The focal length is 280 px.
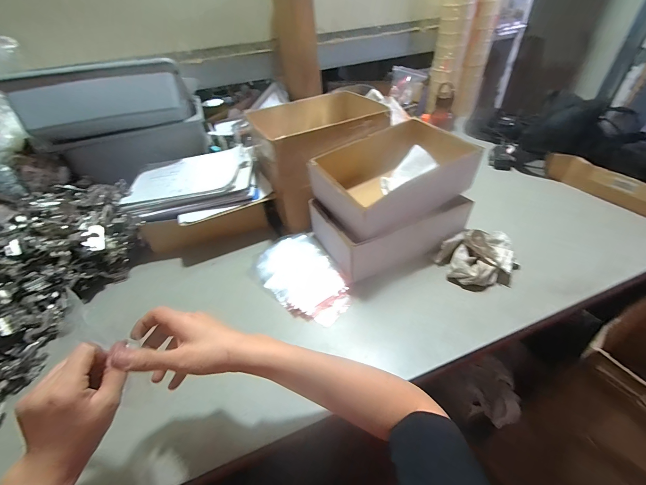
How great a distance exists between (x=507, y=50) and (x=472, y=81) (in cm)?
27.2

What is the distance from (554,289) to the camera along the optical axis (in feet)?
2.647

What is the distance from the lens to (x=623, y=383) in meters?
0.506

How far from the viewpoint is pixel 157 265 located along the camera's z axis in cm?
66.5

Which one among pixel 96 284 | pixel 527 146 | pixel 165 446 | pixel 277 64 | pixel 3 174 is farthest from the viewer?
pixel 277 64

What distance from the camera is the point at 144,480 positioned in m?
0.365

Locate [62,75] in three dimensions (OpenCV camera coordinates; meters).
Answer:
(-0.598, -0.385, 0.646)

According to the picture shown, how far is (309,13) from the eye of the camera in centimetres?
73.5

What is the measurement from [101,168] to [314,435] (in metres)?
0.859

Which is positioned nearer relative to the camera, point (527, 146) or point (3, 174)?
point (3, 174)

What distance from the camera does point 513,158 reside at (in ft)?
2.871

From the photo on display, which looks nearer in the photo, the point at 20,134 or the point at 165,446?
the point at 165,446

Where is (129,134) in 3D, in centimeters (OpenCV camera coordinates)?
(-53.0, -29.6, 77.1)

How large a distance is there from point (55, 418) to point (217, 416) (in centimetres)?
20.2

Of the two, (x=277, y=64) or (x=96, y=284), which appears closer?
(x=96, y=284)

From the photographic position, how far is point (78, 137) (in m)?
0.707

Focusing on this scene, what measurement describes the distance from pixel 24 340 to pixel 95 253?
0.614 feet

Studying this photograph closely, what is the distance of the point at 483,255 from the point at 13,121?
44.31 inches

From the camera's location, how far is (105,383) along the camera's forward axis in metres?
0.295

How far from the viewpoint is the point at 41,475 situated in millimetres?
261

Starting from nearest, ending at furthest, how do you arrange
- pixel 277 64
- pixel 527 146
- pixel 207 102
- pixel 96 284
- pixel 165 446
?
pixel 165 446
pixel 96 284
pixel 527 146
pixel 277 64
pixel 207 102

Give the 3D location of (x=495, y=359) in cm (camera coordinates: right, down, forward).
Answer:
(48.9, 33.3, 79.7)

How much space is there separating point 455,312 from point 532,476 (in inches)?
27.90
